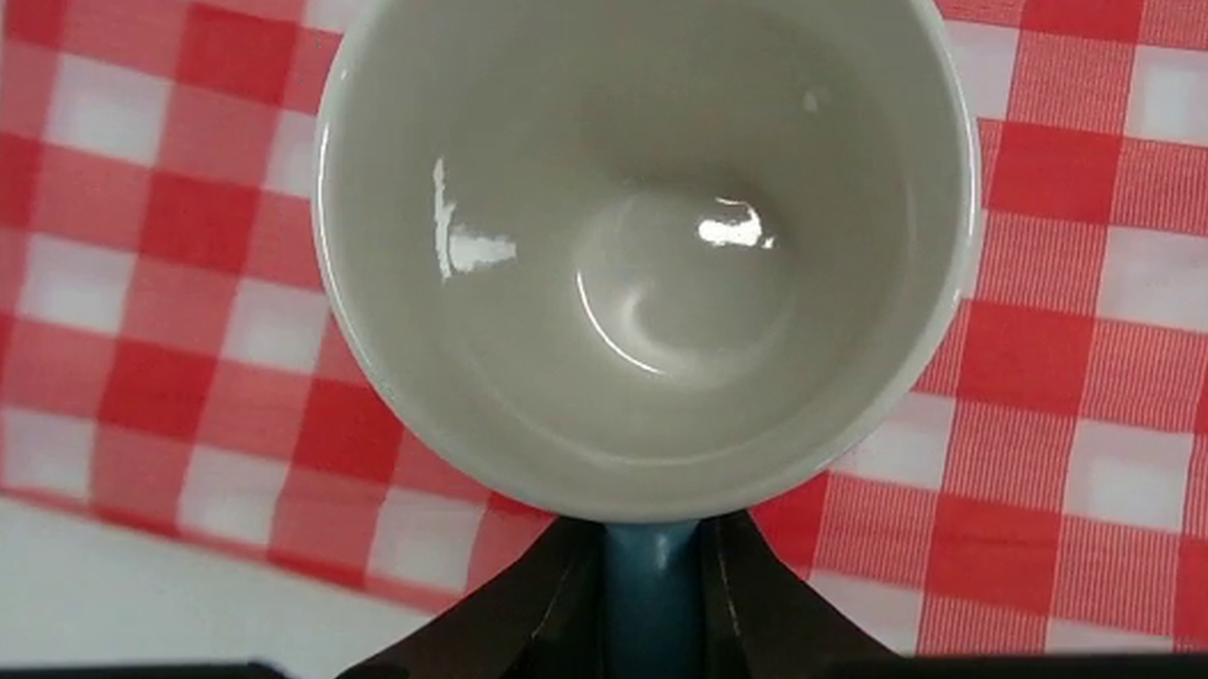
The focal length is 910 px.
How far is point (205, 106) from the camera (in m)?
0.283
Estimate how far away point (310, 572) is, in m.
0.273
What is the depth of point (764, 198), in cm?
14.8
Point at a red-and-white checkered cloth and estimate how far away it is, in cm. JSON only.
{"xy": [1154, 448], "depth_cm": 24.7}
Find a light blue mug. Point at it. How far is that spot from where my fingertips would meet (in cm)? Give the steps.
Where the fingertips would meet: at (660, 502), depth ~ 14.9 cm
Light blue mug: at (649, 143), depth ~ 14.4 cm
Ahead = object depth - fingertip depth = 14.4 - 14.9 = -0.5 cm
Right of the fingertips ~ -0.2 cm
Down from the fingertips ~ -5.8 cm
Straight-line distance = sqrt(ahead**2 + right**2 + down**2) = sqrt((-0.5)**2 + (-0.2)**2 + (-5.8)**2) = 5.8 cm
